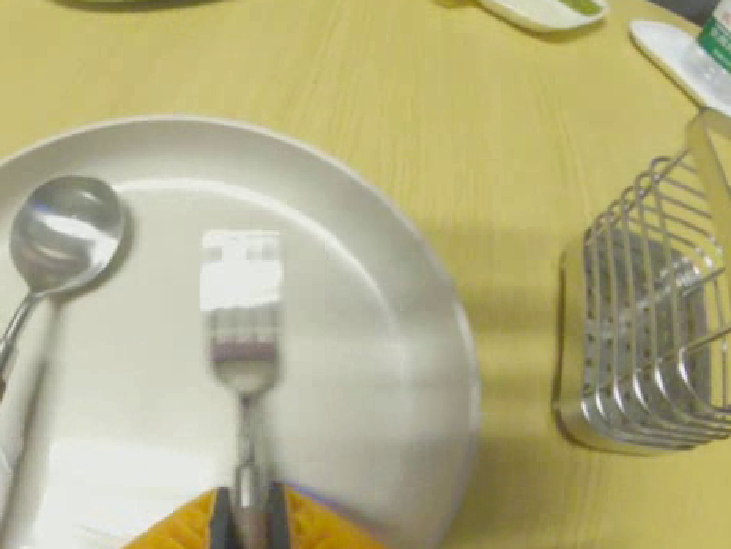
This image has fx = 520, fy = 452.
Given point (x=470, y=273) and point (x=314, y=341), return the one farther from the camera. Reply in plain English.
Of point (x=470, y=273) and point (x=314, y=341), the one sitting further away is point (x=470, y=273).

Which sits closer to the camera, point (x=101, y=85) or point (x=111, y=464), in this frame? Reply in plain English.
In the depth comparison of point (x=101, y=85) and point (x=111, y=464), the closer one is point (x=111, y=464).

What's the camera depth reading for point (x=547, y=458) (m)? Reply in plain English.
Point (x=547, y=458) lies at roughly 0.183 metres from the camera.

